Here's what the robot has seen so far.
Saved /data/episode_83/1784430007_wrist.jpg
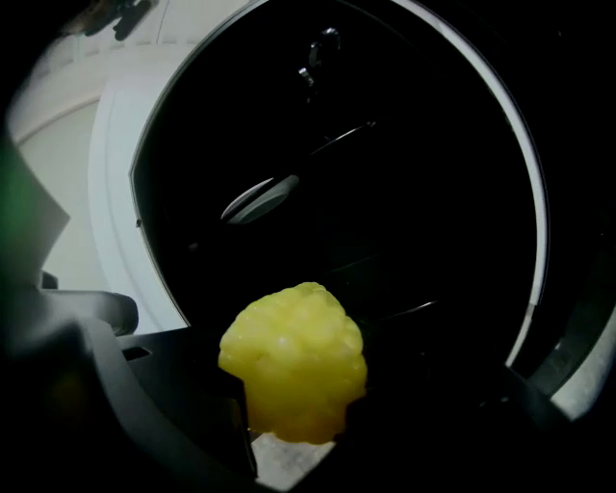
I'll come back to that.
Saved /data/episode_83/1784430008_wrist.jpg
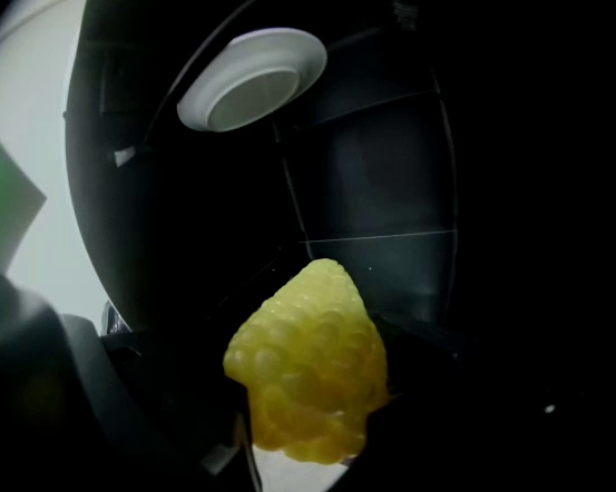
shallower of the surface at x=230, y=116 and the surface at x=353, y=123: the surface at x=230, y=116
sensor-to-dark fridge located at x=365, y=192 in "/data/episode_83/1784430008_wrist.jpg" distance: 25.0 cm
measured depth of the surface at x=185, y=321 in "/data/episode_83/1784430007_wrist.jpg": 15.9 cm
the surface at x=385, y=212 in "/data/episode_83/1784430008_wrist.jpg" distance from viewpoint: 24.4 cm
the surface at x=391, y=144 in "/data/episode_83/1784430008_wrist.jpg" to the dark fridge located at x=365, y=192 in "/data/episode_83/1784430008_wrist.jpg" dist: 8.3 cm
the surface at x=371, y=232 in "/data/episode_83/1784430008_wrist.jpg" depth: 26.8 cm
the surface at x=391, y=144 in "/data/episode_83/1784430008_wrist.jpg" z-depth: 19.8 cm
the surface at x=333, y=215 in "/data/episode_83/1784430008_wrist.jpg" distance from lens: 28.8 cm
